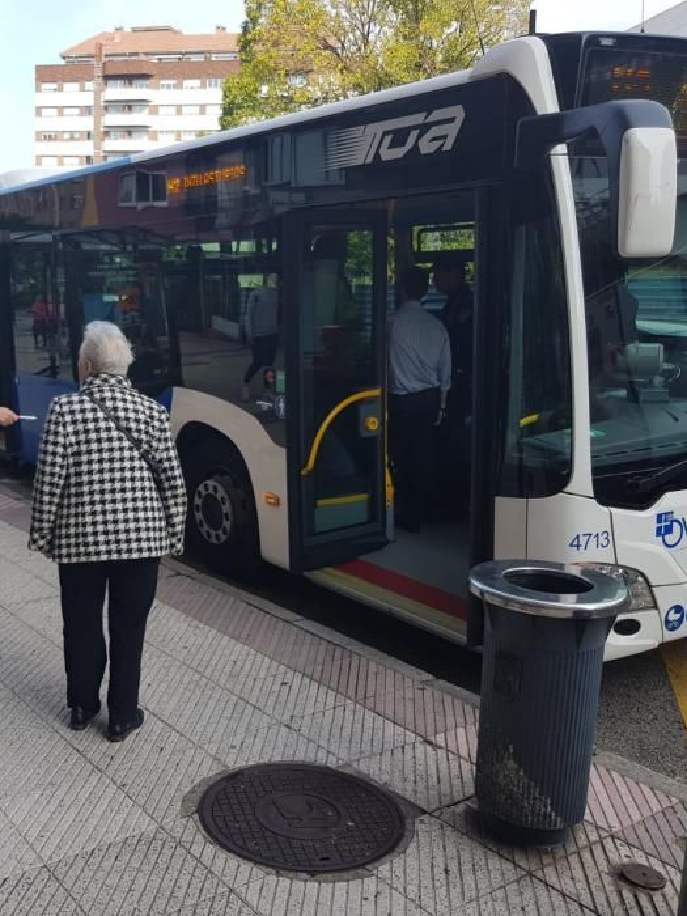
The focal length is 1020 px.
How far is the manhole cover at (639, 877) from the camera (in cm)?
335.5
